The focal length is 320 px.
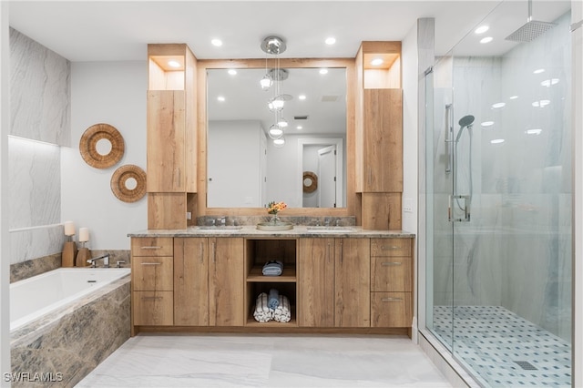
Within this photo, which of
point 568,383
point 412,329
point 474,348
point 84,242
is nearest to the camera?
point 568,383

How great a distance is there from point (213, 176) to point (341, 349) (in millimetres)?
2051

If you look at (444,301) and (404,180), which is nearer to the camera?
(444,301)

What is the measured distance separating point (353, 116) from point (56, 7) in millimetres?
2629

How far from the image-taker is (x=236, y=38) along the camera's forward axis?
2.83 m

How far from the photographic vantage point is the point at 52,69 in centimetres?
309

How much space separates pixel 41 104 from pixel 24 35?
22.8 inches

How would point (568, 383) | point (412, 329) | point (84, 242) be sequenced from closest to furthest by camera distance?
1. point (568, 383)
2. point (412, 329)
3. point (84, 242)

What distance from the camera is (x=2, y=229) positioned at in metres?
0.88

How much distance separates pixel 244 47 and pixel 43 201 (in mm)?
2458

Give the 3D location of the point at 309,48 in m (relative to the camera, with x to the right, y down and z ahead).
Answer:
(0.17, -1.39, 3.02)

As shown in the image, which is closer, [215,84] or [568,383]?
[568,383]

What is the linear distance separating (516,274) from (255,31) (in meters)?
2.63

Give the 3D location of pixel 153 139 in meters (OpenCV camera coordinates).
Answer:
(-1.30, -0.51, 2.99)

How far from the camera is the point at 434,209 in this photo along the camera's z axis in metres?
2.47

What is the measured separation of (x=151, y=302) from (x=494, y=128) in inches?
113

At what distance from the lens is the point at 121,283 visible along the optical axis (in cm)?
264

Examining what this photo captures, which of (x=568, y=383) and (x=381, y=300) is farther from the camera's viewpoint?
(x=381, y=300)

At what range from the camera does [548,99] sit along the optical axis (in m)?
1.60

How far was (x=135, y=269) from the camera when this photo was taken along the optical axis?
2.71 m

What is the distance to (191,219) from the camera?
333 centimetres

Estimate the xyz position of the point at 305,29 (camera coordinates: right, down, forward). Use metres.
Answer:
(0.12, -1.40, 2.69)

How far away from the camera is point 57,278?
3.00 m
